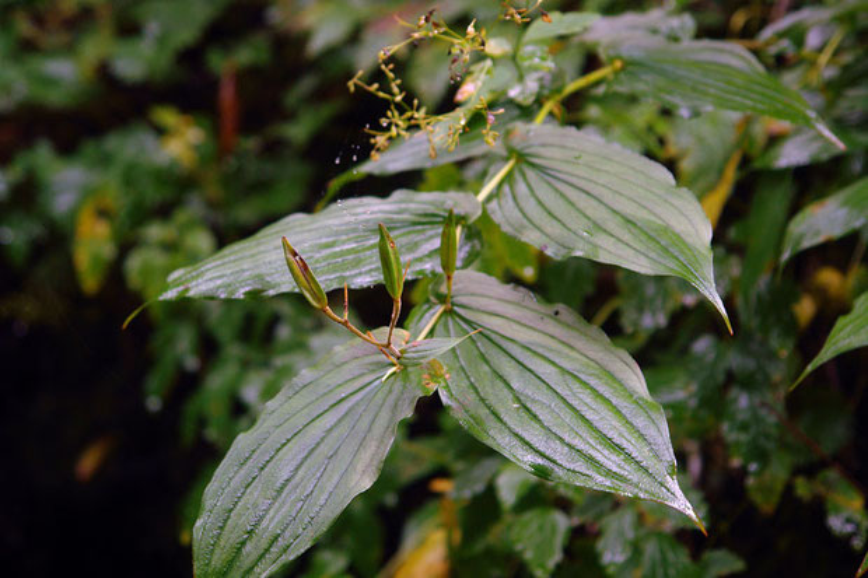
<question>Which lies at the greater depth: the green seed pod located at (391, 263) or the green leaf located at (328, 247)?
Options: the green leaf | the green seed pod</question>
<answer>the green leaf</answer>
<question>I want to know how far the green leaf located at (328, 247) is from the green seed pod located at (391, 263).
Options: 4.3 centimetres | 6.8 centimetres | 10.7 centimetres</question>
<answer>4.3 centimetres</answer>
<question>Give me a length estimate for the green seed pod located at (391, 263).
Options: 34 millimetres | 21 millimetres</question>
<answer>21 millimetres</answer>
